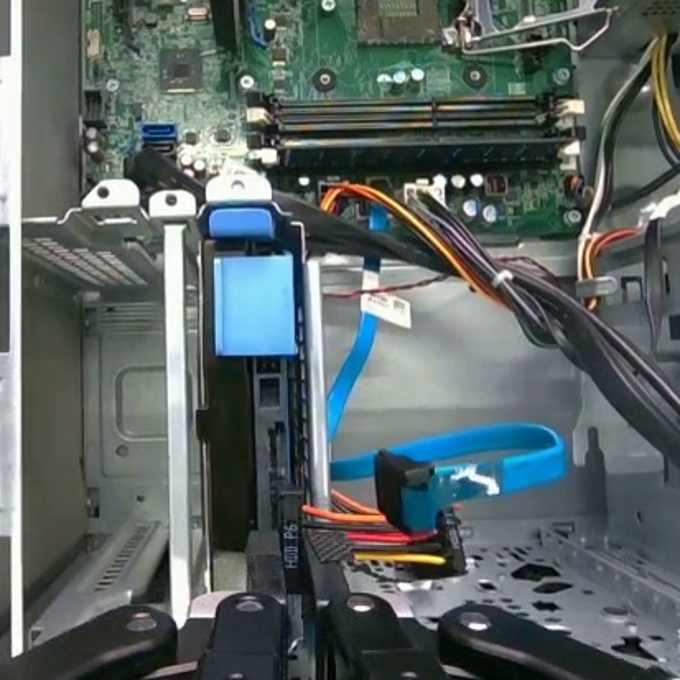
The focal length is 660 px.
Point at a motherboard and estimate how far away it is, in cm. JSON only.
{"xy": [279, 40], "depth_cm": 32.6}
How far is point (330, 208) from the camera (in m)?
0.28
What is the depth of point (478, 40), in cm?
31.9
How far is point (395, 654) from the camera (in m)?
0.10
